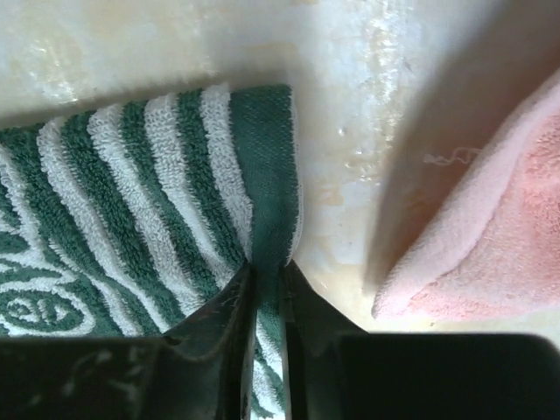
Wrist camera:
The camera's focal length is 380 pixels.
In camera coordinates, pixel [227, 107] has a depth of 10.6 centimeters.
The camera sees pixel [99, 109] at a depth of 11.0 centimeters.
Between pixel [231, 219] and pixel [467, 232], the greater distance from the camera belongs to pixel [231, 219].
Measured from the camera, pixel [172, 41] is 10.0 centimeters away.
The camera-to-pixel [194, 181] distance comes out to 11.7 centimeters.
